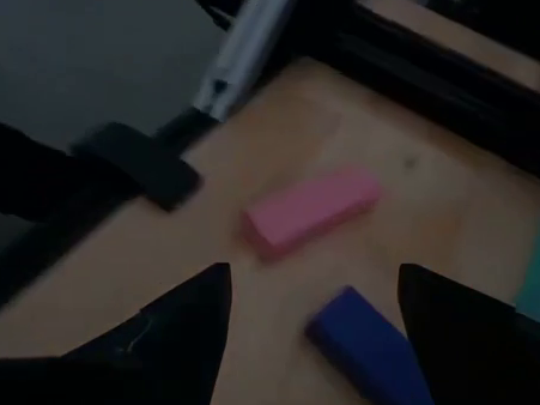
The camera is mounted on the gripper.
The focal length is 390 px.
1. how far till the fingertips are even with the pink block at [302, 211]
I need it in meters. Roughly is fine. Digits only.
0.08
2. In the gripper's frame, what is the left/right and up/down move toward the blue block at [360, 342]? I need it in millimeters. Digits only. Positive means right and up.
+21, -43
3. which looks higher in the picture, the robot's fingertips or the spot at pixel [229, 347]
the robot's fingertips
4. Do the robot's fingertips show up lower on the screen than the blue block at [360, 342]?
no
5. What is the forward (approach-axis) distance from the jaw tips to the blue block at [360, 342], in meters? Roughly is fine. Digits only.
0.03
